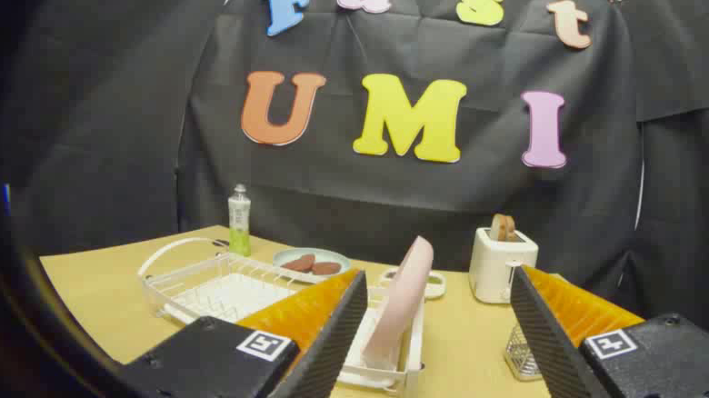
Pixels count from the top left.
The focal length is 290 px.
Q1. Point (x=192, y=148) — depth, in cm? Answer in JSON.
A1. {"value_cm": 101.1}

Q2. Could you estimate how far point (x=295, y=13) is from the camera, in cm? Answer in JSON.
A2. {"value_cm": 91.6}

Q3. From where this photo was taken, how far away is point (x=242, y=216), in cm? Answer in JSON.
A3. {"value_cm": 72.6}

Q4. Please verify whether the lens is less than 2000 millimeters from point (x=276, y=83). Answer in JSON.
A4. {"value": true}

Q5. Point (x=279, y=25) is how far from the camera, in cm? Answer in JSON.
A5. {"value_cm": 92.9}

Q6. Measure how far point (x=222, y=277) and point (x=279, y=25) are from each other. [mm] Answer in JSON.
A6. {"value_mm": 1001}

